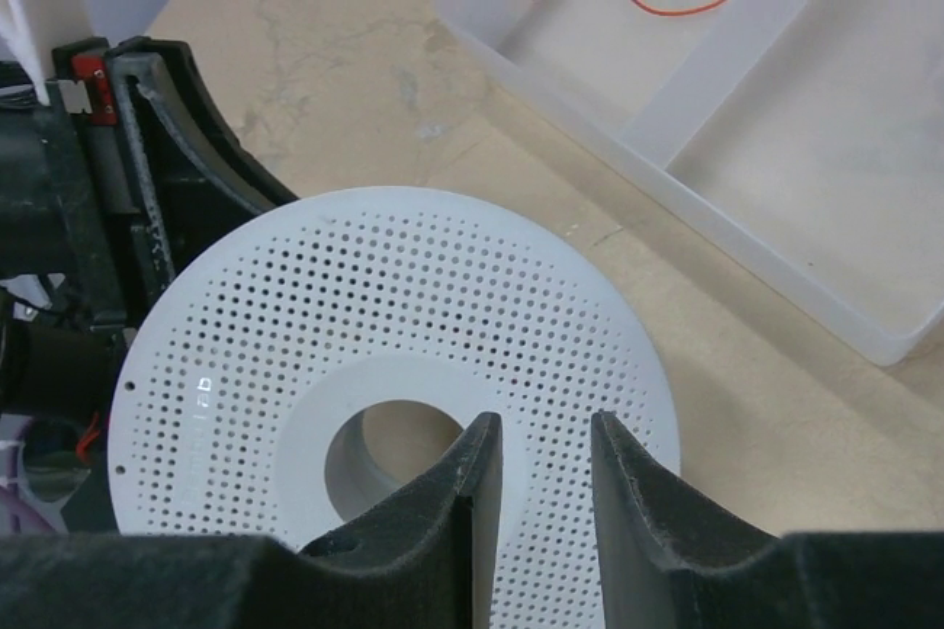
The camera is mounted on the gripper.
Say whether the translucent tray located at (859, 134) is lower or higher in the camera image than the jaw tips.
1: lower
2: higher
2
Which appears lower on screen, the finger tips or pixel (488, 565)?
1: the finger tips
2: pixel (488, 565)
2
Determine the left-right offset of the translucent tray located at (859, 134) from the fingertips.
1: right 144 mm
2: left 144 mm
1
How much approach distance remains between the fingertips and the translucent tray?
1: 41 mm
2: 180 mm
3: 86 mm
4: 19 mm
2
